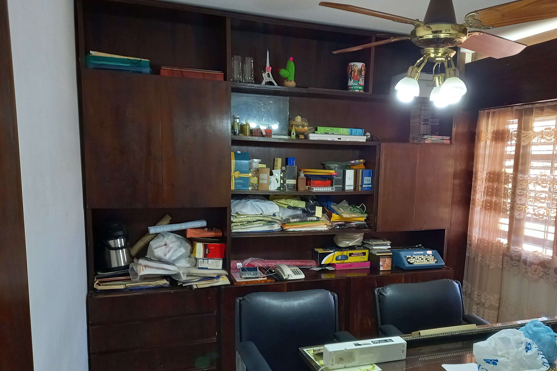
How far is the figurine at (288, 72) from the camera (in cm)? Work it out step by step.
Edges: (291, 56), (293, 87)
Real span ≈ 19.6 cm
Span in the image = √((293 − 291)² + (87 − 56)²) = 31 px
Focal length ≈ 470 px
Distance = focal length × real span / span in the image = 470 × 19.6 / 31 = 297.2 cm
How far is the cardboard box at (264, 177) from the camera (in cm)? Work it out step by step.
Edges: (264, 167), (263, 190)
Real span ≈ 15.7 cm
Span in the image = √((264 − 263)² + (190 − 167)²) = 23 px
Distance = focal length × real span / span in the image = 470 × 15.7 / 23 = 320.8 cm
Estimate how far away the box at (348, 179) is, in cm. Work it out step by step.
Edges: (349, 169), (348, 190)
Real span ≈ 15.2 cm
Span in the image = √((349 − 348)² + (190 − 169)²) = 21 px
Distance = focal length × real span / span in the image = 470 × 15.2 / 21 = 340.2 cm
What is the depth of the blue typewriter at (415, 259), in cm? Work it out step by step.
Edges: (392, 260), (442, 258)
Real span ≈ 39.8 cm
Span in the image = √((442 − 392)² + (260 − 258)²) = 50 px
Distance = focal length × real span / span in the image = 470 × 39.8 / 50 = 374.1 cm
